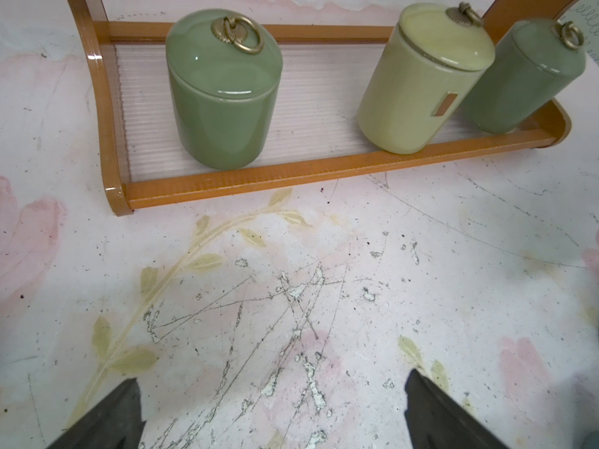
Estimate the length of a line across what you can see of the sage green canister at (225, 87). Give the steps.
Physical span ≈ 6.9 cm
Endpoints: (172, 96), (279, 80)
Apparent span = √((279 − 172)² + (96 − 80)²) = 108 px
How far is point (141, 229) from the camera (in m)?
0.22
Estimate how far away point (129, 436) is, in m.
0.09
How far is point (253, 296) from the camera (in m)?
0.22
